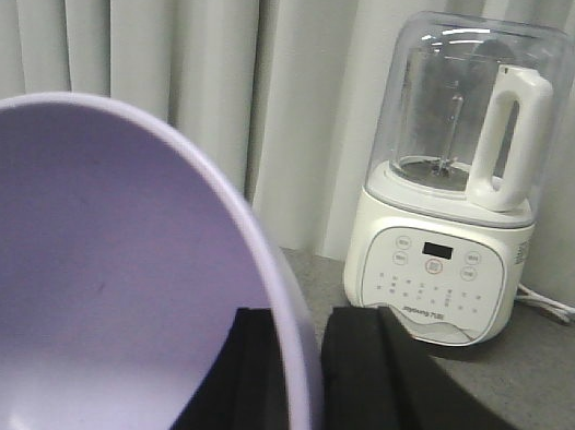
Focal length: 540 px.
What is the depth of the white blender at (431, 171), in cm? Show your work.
Actual size ≈ 20.3 cm
Endpoints: (370, 157), (540, 197)
Size in the image = sqrt((540 - 370)^2 + (197 - 157)^2) = 175 px
Depth = focal length * actual size / size in the image = 540 * 20.3 / 175 = 62.6 cm
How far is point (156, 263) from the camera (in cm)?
16.2
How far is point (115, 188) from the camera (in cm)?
14.8
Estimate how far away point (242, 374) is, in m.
0.087
